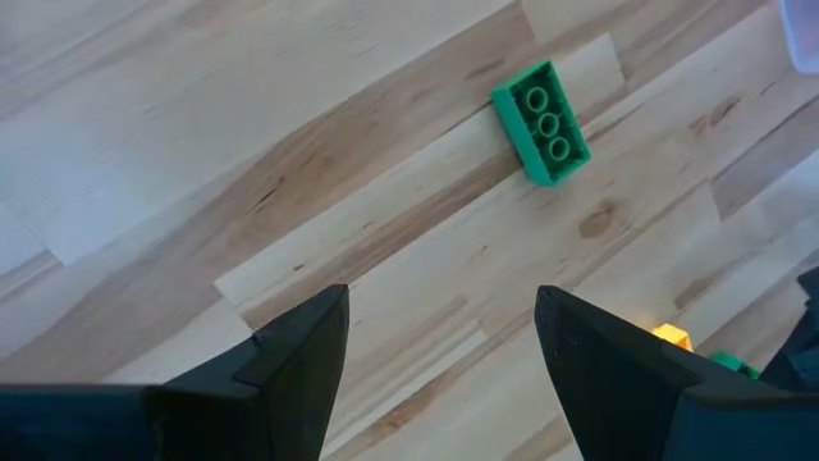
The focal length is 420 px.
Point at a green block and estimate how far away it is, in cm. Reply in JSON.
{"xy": [530, 101], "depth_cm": 23.9}
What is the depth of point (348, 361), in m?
0.25
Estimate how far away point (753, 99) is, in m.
0.31
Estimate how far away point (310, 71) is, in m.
0.21
